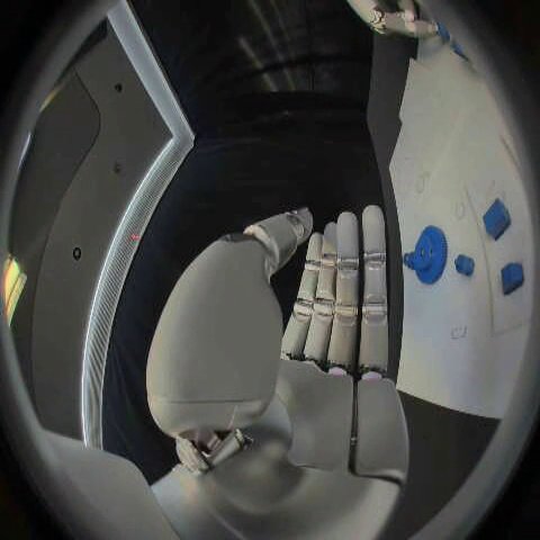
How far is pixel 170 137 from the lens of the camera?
2.950 ft

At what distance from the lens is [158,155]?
89.3 cm

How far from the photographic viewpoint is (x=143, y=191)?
87.0cm

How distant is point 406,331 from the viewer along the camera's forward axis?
17.4 centimetres

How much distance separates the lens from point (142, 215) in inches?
35.12

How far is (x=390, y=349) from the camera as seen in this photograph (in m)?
0.224

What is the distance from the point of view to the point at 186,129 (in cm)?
89.2

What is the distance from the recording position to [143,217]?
89.9cm
